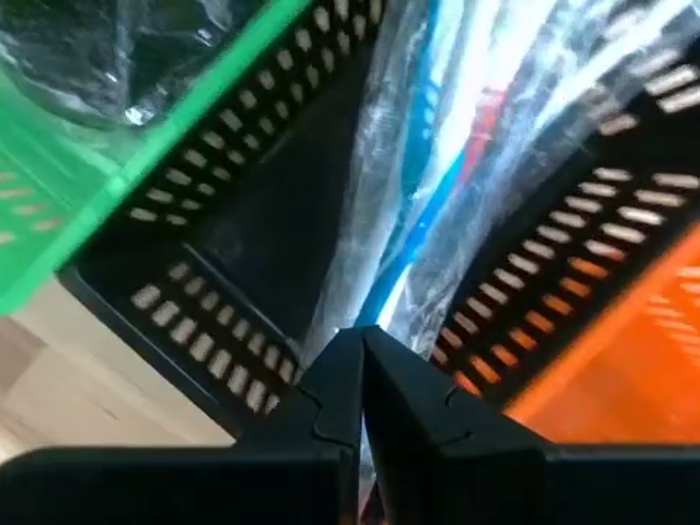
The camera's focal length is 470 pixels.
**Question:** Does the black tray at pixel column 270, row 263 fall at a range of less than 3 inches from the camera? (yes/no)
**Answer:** no

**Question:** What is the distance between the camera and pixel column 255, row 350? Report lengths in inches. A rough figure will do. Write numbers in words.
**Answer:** six inches

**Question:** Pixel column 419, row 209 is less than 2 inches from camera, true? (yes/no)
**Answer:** no

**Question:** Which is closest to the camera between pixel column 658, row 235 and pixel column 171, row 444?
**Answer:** pixel column 658, row 235

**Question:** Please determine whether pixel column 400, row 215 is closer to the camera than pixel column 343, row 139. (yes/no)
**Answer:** yes

